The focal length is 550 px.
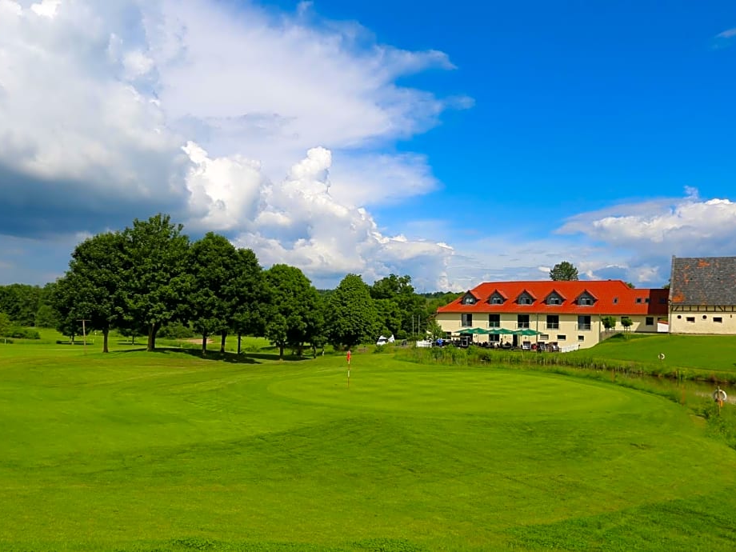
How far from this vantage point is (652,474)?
1502cm

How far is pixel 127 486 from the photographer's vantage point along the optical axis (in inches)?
468

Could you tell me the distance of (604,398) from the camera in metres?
25.7

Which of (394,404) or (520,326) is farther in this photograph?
(520,326)

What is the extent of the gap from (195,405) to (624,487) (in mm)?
15715

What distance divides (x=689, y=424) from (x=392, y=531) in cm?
1720

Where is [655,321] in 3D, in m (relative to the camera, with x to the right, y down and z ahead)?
(34.41, 5.42, 65.86)

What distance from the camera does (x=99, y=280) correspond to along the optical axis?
49276 mm

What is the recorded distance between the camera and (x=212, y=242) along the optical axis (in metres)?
52.6

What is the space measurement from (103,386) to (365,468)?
19421mm

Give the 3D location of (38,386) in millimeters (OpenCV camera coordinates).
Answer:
(-15827, 5320, 26350)

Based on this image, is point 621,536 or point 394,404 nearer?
point 621,536

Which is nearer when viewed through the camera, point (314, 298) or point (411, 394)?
point (411, 394)

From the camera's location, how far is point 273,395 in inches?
969

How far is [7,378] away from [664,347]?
178 feet

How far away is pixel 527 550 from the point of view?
30.8 feet

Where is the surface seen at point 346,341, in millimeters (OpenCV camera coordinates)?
(-2953, 8760, 73744)

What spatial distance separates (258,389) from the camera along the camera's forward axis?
2654cm

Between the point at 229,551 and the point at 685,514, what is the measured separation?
9.61 metres

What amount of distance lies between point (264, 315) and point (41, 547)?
45.9m

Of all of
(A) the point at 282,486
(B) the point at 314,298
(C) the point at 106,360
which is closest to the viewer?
(A) the point at 282,486

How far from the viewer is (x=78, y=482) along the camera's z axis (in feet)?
39.4

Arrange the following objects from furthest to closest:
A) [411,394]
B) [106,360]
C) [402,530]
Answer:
[106,360], [411,394], [402,530]
